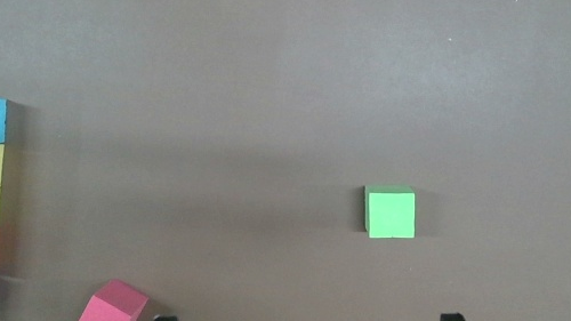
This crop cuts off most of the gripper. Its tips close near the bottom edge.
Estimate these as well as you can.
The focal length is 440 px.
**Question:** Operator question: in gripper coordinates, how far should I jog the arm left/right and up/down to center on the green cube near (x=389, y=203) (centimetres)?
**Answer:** Shift 8 centimetres to the right and 4 centimetres down.

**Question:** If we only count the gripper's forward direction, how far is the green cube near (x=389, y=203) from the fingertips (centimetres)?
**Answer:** The green cube near (x=389, y=203) is 40 centimetres ahead.

